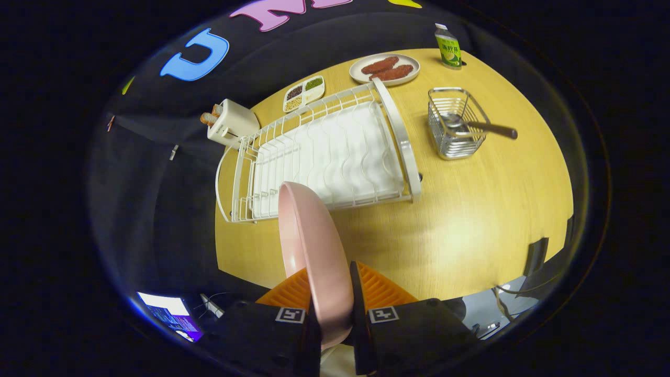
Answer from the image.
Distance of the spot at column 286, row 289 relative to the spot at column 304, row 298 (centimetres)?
approx 1.6cm
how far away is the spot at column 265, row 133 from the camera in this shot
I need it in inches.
The spot at column 265, row 133 sits about 19.6in away.
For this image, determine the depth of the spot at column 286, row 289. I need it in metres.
Its depth is about 0.091m.
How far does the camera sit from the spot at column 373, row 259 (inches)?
Roughly 10.9in.
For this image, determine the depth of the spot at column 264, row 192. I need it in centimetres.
Somewhere near 41.3cm.
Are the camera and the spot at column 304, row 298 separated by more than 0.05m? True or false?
true
